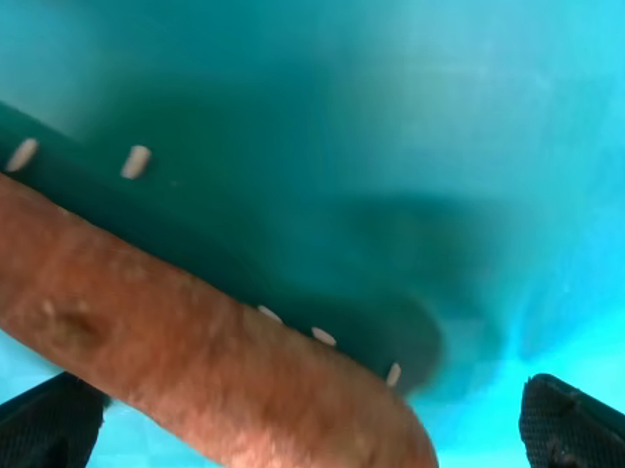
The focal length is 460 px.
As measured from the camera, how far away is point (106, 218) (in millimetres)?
81

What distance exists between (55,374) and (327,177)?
0.07 m

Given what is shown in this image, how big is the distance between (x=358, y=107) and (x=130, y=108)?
3.7 cm

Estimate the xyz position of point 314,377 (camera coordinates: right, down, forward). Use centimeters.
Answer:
(0.0, 2.6, 8.3)

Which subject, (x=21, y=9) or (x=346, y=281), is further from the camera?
(x=346, y=281)

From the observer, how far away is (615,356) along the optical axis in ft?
0.37

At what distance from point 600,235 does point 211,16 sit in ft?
0.28

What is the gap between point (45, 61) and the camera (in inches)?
2.70

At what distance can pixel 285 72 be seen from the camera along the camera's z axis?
7.3 centimetres

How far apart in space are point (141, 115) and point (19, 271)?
0.102 ft

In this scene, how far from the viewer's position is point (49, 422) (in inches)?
3.06

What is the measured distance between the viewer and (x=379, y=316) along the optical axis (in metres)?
0.10

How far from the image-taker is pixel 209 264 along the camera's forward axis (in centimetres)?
8.7

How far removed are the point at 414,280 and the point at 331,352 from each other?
0.88 inches

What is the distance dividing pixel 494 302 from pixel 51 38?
9.6 centimetres

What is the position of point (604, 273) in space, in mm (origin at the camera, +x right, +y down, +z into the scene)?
(64, 9, 100)

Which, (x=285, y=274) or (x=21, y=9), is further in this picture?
(x=285, y=274)

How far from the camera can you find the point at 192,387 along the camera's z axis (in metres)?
0.08

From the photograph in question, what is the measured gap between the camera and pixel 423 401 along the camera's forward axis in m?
0.11

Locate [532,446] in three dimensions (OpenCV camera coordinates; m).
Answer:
(0.044, 0.043, 0.092)
